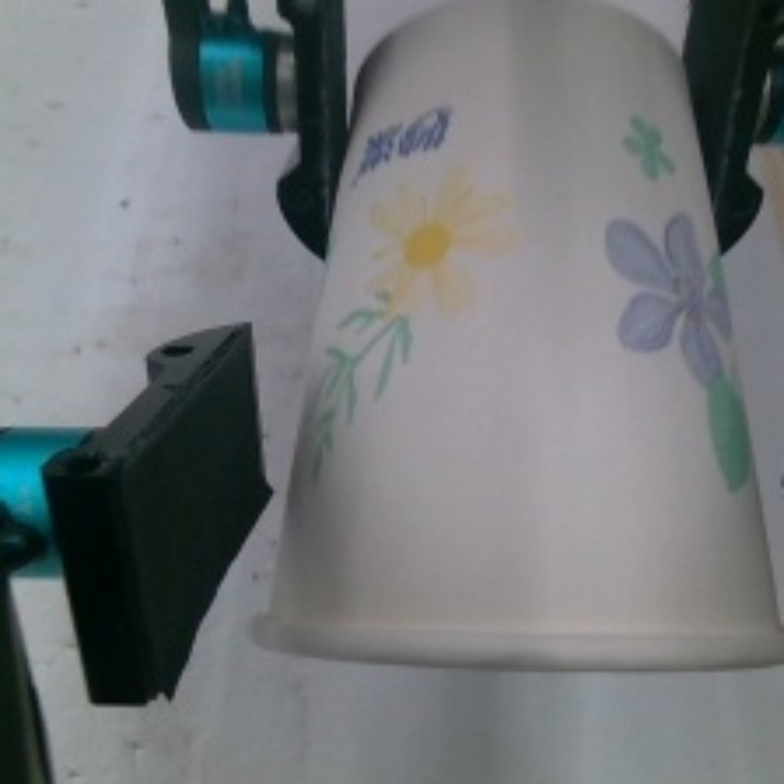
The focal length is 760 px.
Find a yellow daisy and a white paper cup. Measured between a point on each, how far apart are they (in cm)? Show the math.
Yellow daisy: pixel (439, 229), depth ≈ 7.7 cm
White paper cup: pixel (523, 523), depth ≈ 6.5 cm
Offset across the image ≈ 2.8 cm
Depth offset = 7.7 - 6.5 = 1.2 cm
Distance = sqrt(offset across the image^2 + depth offset^2) = sqrt(2.8^2 + 1.2^2) = 3.0 cm
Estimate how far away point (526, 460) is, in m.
0.067
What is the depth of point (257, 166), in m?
0.235
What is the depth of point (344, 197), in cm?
8.9
